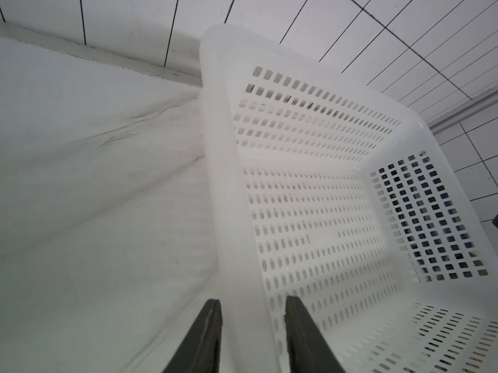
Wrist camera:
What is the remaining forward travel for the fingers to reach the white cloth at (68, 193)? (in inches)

2.8 in.

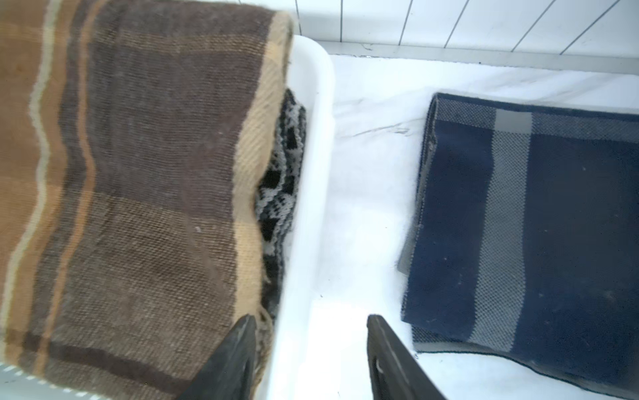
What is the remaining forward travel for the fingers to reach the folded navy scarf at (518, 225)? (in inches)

4.2 in.

